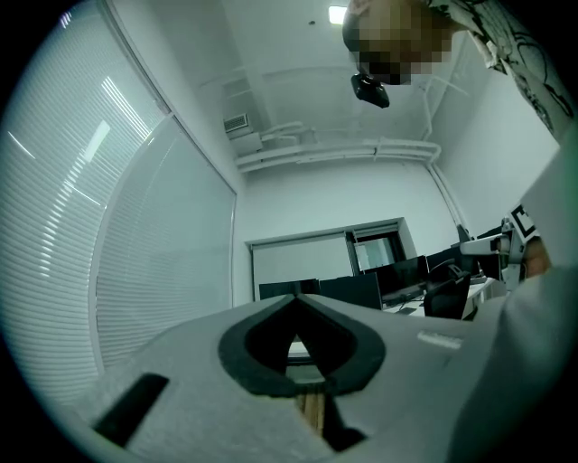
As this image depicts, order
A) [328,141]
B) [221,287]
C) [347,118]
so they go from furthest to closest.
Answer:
[347,118] > [328,141] > [221,287]

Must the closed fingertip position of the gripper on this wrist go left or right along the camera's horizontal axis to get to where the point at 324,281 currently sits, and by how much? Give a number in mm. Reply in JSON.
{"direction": "right", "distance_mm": 281}

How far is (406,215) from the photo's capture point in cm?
152.1

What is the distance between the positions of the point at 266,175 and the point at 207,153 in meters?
1.095

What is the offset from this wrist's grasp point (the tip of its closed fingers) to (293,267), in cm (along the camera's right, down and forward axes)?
(0.8, 41.3, 155.1)

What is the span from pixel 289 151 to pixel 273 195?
0.647m

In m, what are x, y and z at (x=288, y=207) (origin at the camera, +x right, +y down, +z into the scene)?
(-0.043, -0.298, 1.809)

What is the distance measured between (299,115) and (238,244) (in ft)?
6.984

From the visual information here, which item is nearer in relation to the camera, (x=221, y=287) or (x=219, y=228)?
(x=221, y=287)

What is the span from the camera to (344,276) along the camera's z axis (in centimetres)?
153.5

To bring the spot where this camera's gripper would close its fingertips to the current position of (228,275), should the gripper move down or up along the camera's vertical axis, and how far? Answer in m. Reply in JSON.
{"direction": "down", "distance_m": 0.425}

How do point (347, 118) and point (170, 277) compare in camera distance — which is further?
point (347, 118)

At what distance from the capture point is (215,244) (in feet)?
3.899

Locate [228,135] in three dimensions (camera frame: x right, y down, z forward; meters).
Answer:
(-0.836, -1.260, 1.510)

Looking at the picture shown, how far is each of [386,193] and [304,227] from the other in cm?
127.0

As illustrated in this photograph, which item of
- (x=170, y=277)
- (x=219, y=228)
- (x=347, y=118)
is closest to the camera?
(x=170, y=277)

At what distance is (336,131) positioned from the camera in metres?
1.963

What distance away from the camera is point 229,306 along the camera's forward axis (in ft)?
3.983

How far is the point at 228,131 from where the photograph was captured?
145.8 centimetres

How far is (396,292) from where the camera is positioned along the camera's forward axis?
3.935 feet

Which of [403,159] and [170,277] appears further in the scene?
[403,159]

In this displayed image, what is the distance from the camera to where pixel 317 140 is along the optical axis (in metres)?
1.628

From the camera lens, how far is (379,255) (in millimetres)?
1812

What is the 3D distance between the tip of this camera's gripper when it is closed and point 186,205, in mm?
1140

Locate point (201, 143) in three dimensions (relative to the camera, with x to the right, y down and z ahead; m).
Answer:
(-0.849, -0.817, 1.026)

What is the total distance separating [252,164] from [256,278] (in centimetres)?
158.7

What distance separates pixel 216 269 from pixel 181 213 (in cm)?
57.7
